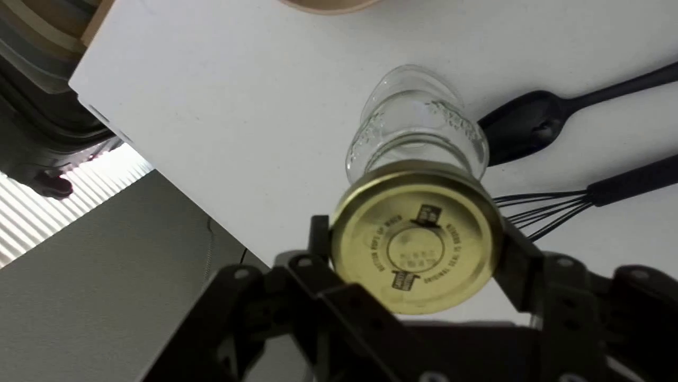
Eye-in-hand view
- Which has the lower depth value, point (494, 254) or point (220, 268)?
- Point (494, 254) is closer.
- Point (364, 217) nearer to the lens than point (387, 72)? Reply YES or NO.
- YES
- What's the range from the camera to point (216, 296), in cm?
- Depth: 10.2 centimetres.
